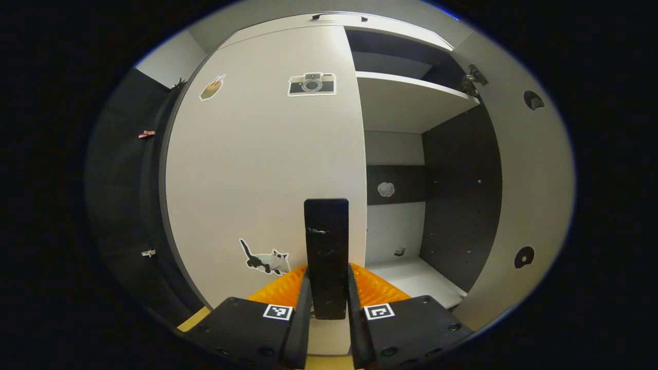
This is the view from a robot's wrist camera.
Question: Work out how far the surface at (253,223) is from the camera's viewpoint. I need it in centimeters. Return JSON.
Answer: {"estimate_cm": 14.7}

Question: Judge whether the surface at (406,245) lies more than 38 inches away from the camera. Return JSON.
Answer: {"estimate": false}

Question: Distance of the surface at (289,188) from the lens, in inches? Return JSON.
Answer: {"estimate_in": 5.7}

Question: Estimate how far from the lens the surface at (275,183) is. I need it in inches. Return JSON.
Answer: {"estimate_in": 5.7}

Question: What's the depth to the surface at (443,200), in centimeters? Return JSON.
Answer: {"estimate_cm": 34.3}

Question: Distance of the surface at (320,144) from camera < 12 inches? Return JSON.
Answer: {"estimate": true}

